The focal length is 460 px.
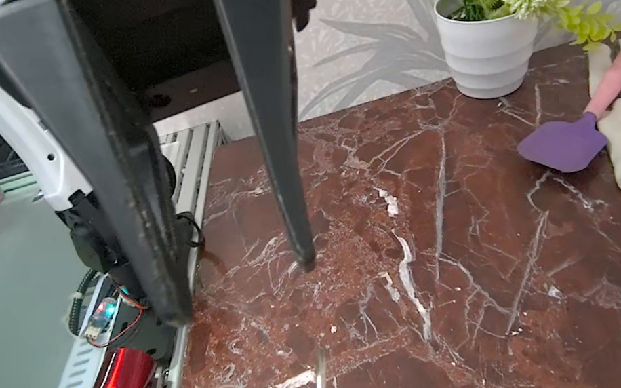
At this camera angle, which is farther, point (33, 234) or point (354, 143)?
point (33, 234)

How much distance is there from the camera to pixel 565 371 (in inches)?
14.03

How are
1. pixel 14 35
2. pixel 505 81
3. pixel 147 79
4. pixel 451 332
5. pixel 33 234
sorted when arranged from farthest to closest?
pixel 33 234 > pixel 505 81 > pixel 451 332 > pixel 147 79 > pixel 14 35

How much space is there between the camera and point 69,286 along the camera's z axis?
1.882ft

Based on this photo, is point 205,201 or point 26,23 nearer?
point 26,23

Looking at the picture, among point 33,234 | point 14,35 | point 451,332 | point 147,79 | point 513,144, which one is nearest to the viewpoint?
point 14,35

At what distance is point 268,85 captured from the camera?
0.358 ft

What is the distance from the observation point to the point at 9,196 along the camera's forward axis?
780mm

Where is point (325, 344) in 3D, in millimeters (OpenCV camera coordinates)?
(13, 126, 429)

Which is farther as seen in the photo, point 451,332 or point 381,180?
point 381,180

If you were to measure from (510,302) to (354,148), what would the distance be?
284 millimetres

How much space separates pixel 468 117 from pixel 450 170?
102mm

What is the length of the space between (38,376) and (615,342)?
1.750 feet

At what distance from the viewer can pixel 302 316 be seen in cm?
45.6

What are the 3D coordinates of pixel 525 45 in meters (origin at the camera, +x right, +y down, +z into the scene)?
(0.271, -0.176, 0.561)

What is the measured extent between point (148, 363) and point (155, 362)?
14 mm

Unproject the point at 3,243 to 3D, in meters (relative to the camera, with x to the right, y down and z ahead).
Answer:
(-0.448, 0.064, 0.682)

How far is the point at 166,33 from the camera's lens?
0.143 metres

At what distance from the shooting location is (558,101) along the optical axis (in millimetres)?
575

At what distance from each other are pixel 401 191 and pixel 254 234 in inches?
7.12

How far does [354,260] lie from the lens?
19.10 inches

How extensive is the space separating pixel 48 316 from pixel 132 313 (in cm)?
12.4

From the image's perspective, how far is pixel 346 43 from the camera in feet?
2.356
